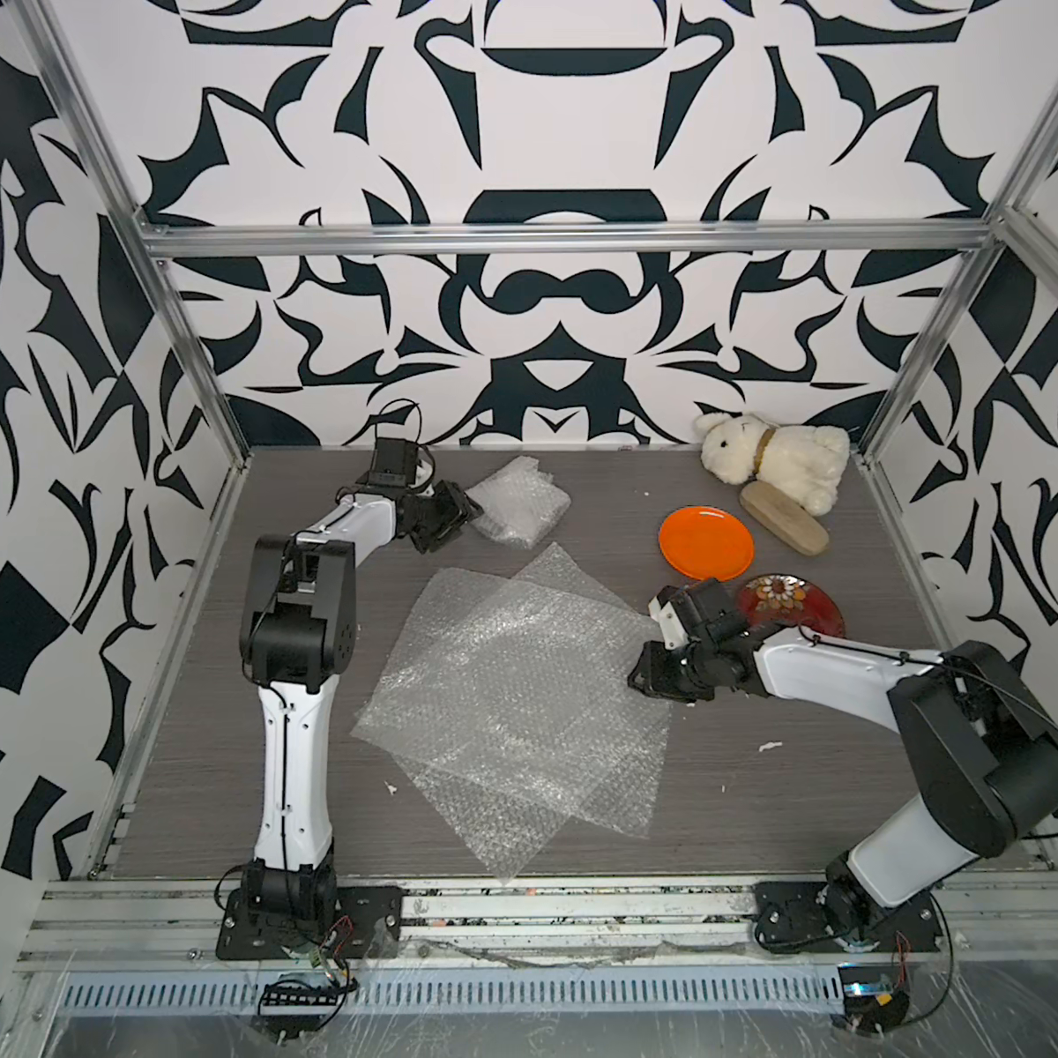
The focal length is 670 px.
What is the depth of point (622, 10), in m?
0.752
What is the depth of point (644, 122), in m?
0.841
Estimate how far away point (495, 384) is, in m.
1.166
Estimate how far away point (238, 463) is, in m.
1.255
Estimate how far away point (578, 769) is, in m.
0.852
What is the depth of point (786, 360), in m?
1.138
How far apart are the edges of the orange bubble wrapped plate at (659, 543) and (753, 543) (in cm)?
15.2
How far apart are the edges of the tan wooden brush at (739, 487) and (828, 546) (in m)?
0.169
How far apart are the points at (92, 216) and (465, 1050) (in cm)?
109.5
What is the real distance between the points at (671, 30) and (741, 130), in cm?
15.5
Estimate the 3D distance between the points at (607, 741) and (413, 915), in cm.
30.8
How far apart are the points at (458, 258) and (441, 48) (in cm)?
26.8
